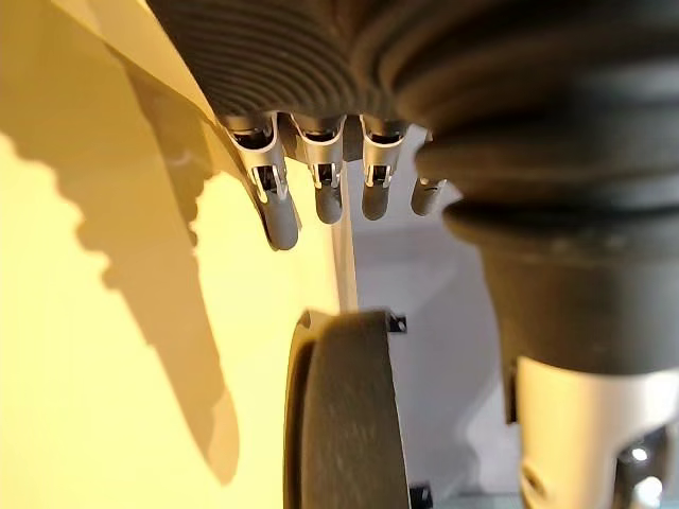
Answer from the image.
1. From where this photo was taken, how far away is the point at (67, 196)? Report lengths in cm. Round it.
I'd estimate 6 centimetres.
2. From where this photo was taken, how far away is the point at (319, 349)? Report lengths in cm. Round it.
I'd estimate 15 centimetres.
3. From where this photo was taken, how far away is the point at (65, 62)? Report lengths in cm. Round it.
I'd estimate 6 centimetres.
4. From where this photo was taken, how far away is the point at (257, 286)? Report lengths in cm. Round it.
I'd estimate 12 centimetres.
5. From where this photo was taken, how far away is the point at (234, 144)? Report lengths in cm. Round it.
I'd estimate 11 centimetres.
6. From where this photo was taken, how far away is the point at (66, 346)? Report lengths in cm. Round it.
I'd estimate 6 centimetres.
